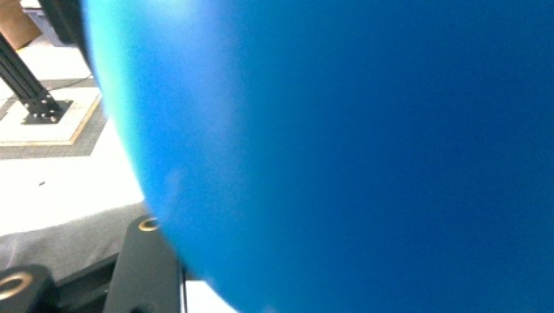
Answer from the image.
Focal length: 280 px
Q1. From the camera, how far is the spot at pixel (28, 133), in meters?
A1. Around 1.409 meters.

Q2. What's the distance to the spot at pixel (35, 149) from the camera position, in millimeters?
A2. 1349 millimeters from the camera.

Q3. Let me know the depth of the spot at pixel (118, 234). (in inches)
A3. 13.3 inches from the camera.

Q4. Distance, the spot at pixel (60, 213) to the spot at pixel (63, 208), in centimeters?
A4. Straight line: 2.6 centimeters.

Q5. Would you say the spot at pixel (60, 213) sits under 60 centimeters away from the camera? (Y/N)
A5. N.

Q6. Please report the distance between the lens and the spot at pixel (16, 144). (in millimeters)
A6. Around 1365 millimeters.

